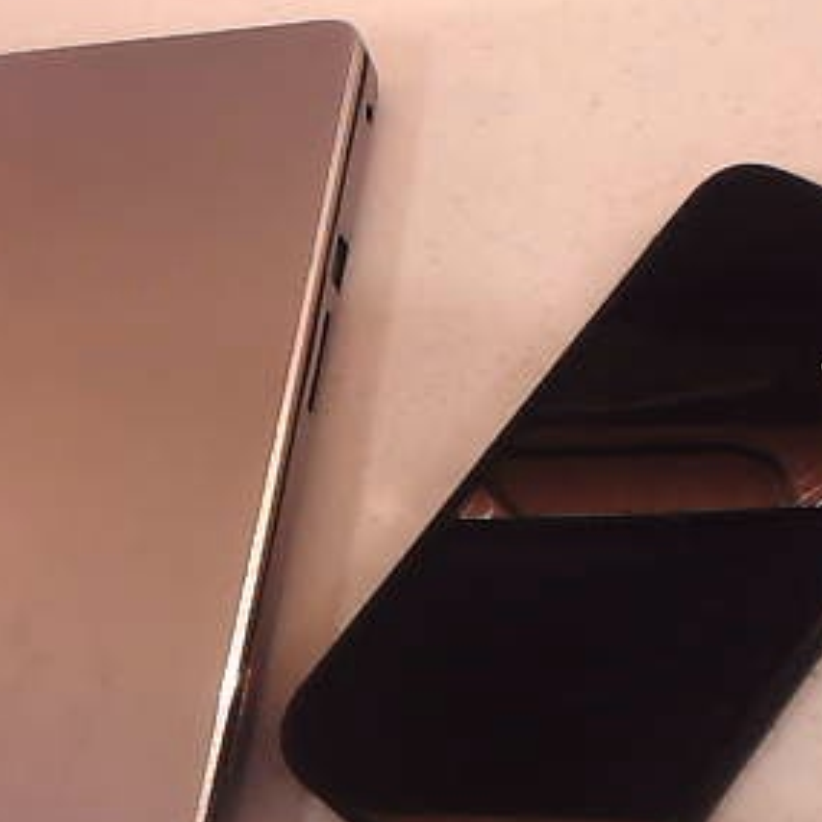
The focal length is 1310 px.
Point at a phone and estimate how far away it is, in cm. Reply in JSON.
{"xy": [661, 563], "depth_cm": 25.5}
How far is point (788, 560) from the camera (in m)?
0.25
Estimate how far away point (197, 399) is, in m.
0.28
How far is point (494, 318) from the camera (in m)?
0.30
